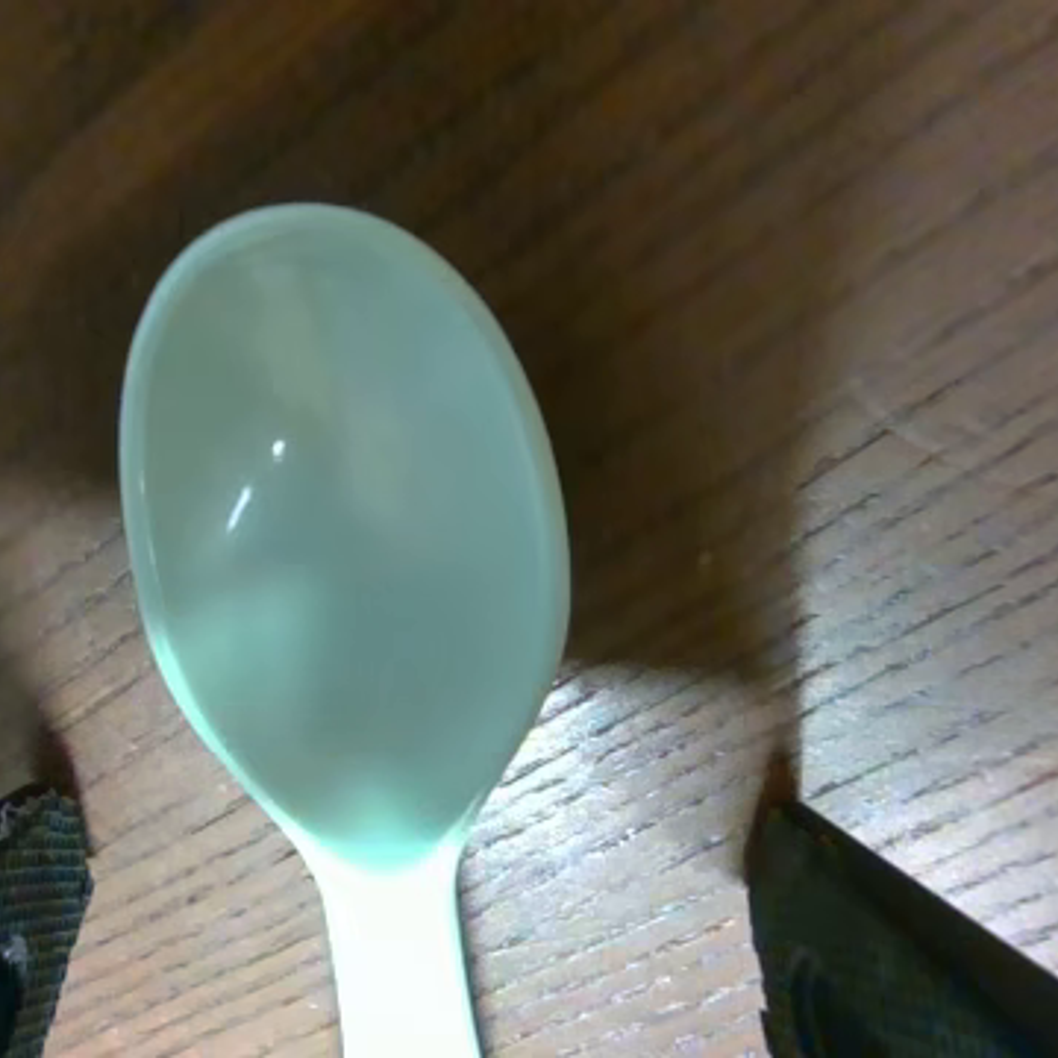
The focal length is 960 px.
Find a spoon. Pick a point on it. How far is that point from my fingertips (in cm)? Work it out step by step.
Where the fingertips would meet: pixel (403, 875), depth ≈ 9.5 cm
Spoon: pixel (345, 530), depth ≈ 7.2 cm
Ahead = object depth − fingertip depth = 7.2 − 9.5 = -2.3 cm
Right of the fingertips ≈ -0.4 cm
Down from the fingertips ≈ -3.4 cm
Total distance = √(ahead² + right² + down²) = √((-2.3)² + (-0.4)² + (-3.4)²) = 4.1 cm
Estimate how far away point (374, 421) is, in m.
0.07
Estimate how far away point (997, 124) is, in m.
0.06
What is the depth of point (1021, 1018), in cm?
5.7
